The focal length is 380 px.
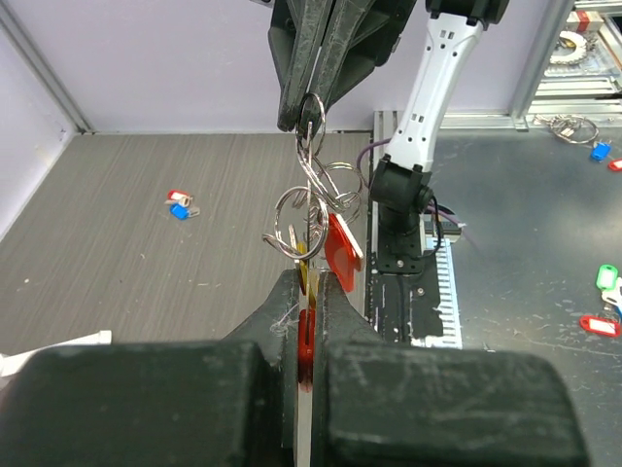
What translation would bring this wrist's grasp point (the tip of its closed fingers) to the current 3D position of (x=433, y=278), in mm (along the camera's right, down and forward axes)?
(193, 50, 442)

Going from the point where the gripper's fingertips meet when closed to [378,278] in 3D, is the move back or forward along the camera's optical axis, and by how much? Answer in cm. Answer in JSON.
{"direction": "forward", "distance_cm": 45.2}

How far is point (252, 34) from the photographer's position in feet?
2.362

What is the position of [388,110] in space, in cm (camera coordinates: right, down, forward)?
(16.8, -27.2, 82.6)

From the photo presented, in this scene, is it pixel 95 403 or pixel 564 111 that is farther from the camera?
pixel 564 111

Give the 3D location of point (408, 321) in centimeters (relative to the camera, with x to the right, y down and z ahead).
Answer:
(14.2, 12.6, 55.6)

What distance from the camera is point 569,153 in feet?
2.345

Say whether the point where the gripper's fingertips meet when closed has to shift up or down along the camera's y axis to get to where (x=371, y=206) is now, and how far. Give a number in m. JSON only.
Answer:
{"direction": "up", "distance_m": 0.069}

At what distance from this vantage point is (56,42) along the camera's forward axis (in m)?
0.771

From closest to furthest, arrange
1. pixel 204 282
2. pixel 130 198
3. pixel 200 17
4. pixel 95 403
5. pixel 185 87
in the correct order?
pixel 95 403
pixel 204 282
pixel 200 17
pixel 130 198
pixel 185 87

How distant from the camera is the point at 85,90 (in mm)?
862

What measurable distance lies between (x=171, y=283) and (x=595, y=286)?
0.660m

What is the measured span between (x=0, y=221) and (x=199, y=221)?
40.7 centimetres

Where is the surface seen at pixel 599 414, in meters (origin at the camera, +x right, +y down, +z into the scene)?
(0.353, 0.220, 0.461)

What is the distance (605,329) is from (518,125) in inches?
17.11

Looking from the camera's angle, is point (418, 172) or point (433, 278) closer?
point (418, 172)

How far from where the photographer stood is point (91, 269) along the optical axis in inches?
26.30

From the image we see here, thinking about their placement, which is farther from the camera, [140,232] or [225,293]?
[140,232]

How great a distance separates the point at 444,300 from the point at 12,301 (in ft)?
2.351

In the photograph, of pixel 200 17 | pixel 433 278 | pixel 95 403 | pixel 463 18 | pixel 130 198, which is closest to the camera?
pixel 95 403

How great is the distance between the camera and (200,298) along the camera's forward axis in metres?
0.614

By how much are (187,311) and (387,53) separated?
518 millimetres

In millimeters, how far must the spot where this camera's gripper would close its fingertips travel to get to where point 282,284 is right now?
26

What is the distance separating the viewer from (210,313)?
596 millimetres

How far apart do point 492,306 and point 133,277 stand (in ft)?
1.900

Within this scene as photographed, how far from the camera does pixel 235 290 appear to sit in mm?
616

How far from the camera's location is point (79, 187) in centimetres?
79.7
